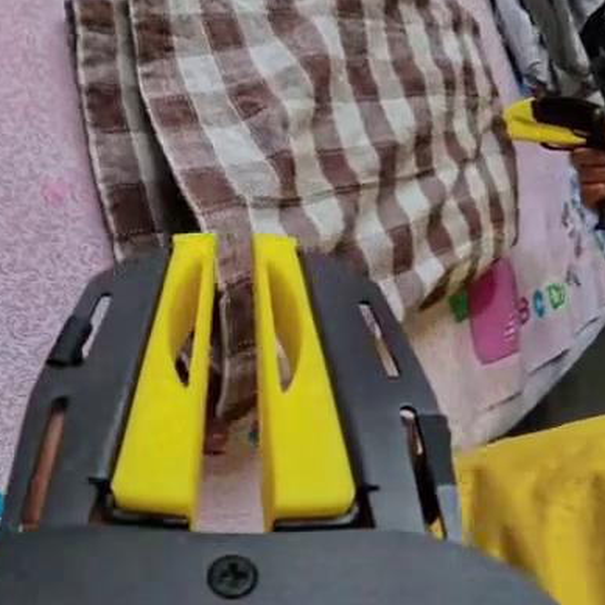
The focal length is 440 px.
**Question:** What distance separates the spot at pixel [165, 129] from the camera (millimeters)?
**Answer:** 251 mm or so.

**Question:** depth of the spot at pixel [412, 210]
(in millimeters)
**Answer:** Depth: 379 mm.

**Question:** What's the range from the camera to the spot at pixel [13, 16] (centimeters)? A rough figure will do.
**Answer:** 21 cm.

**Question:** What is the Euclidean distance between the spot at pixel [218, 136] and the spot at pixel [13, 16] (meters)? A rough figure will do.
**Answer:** Around 0.17 m, point to point.

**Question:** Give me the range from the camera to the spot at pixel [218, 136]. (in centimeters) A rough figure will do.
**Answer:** Its depth is about 27 cm.

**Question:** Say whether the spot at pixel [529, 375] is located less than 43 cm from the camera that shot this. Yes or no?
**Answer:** no

